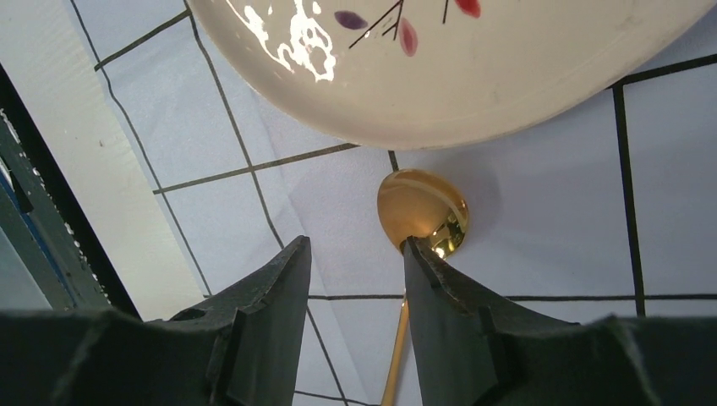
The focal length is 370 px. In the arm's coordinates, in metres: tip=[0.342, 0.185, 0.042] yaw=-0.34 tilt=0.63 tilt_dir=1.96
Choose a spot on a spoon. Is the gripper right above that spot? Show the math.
Spoon: pixel (420, 208)
Where the gripper would land: (384, 215)
Error right in the picture ≈ 0.022 m
Error up in the picture ≈ 0.016 m
Picture right, in the arm's axes = (cos(yaw), sin(yaw)) = (cos(-0.34), sin(-0.34)) = (0.943, -0.333)
Picture up, in the arm's axes = (-sin(yaw), cos(yaw)) = (0.333, 0.943)
Move = error right × picture right + error up × picture up = 0.022 × (0.943, -0.333) + 0.016 × (0.333, 0.943) = (0.026, 0.008) m
New position = tip + move = (0.342, 0.185) + (0.026, 0.008) = (0.368, 0.193) m
Distance to move = √(0.026² + 0.008²) = 0.027 m
Lined up (within 0.02 m)? 0.027 ≥ 0.02, so no
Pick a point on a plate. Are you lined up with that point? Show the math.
Plate: pixel (474, 67)
Where the gripper would land: (384, 215)
Error right in the picture ≈ 0.034 m
Error up in the picture ≈ 0.068 m
Picture right, in the arm's axes = (cos(yaw), sin(yaw)) = (cos(-0.34), sin(-0.34)) = (0.943, -0.333)
Picture up, in the arm's axes = (-sin(yaw), cos(yaw)) = (0.333, 0.943)
Move = error right × picture right + error up × picture up = 0.034 × (0.943, -0.333) + 0.068 × (0.333, 0.943) = (0.055, 0.053) m
New position = tip + move = (0.342, 0.185) + (0.055, 0.053) = (0.397, 0.238) m
Distance to move = √(0.055² + 0.053²) = 0.076 m
Lined up (within 0.02 m)? 0.076 ≥ 0.02, so no
